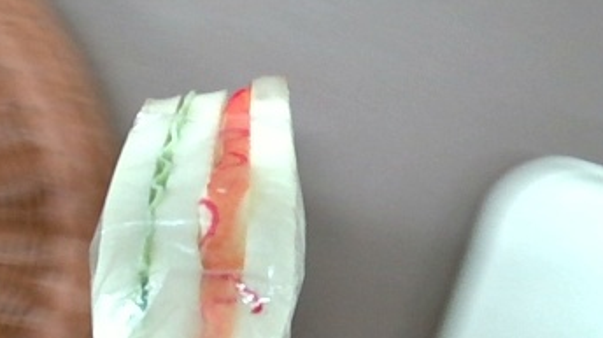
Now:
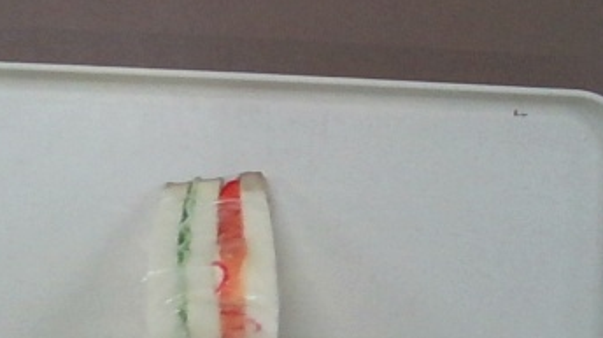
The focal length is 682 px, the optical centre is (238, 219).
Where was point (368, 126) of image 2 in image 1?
out of view
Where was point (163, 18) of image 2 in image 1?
out of view
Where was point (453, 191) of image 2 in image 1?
out of view
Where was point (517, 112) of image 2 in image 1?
out of view
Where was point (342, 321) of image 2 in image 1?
out of view
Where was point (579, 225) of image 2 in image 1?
out of view
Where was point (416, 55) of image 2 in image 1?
out of view
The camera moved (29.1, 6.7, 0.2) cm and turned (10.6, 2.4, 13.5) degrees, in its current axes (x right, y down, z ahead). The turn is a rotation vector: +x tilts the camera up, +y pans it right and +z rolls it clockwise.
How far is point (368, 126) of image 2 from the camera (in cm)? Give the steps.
Match in image 1: out of view, so can't triangulate
Estimated depth ≈ 31.4 cm
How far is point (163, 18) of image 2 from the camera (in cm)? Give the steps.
Match in image 1: out of view, so can't triangulate
Estimated depth ≈ 31.5 cm
